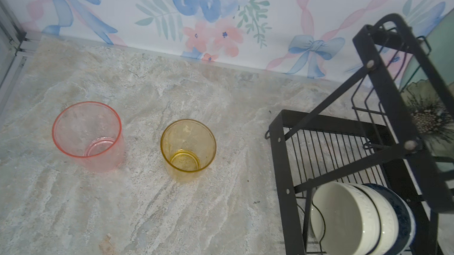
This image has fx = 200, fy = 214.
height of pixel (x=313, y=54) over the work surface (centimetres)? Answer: 5.0
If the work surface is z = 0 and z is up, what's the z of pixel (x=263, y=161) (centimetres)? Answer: 0.0
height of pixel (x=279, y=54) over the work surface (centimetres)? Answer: 3.4
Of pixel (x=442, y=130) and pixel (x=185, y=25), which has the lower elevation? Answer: pixel (x=185, y=25)
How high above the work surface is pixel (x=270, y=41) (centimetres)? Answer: 6.3
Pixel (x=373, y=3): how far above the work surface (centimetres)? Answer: 18.2
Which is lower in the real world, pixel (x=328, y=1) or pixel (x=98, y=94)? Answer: pixel (x=98, y=94)
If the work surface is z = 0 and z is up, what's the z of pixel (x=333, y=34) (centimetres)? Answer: 10.7
